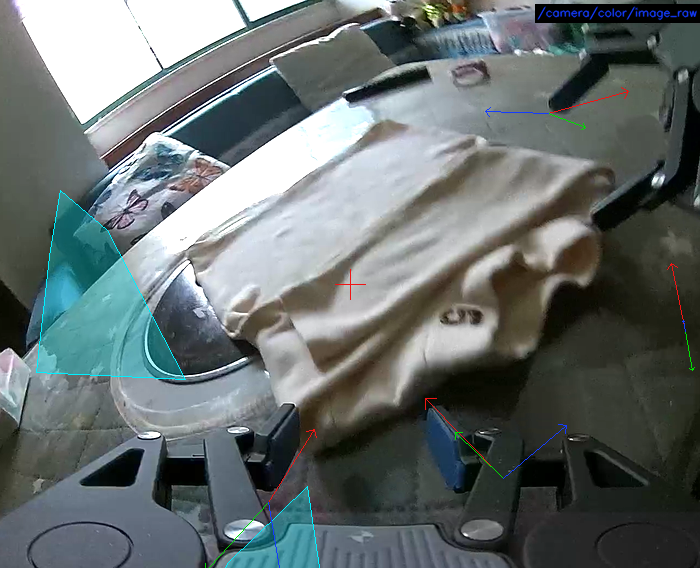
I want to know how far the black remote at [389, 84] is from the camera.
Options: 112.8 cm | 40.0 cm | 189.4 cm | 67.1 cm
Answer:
67.1 cm
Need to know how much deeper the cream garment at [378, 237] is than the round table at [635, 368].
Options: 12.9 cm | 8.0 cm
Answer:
12.9 cm
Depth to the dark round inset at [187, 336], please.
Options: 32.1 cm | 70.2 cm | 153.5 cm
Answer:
32.1 cm
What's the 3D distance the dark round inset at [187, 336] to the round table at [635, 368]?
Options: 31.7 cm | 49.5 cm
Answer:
31.7 cm
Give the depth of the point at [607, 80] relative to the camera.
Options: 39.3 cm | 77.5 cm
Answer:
39.3 cm
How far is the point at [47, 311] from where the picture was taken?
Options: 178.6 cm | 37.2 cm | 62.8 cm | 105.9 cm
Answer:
105.9 cm
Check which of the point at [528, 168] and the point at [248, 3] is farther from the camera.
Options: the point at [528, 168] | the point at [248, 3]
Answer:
the point at [248, 3]
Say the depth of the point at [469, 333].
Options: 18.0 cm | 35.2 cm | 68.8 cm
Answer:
18.0 cm
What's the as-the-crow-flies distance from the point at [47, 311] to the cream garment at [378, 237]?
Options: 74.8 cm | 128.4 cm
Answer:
128.4 cm
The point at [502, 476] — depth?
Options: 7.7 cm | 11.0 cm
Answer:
7.7 cm
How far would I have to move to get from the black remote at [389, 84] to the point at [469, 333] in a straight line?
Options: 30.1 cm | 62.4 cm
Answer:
62.4 cm
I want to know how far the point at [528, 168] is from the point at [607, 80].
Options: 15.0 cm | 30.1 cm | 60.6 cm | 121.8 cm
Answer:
30.1 cm
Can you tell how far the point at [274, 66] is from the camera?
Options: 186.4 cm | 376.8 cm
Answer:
186.4 cm
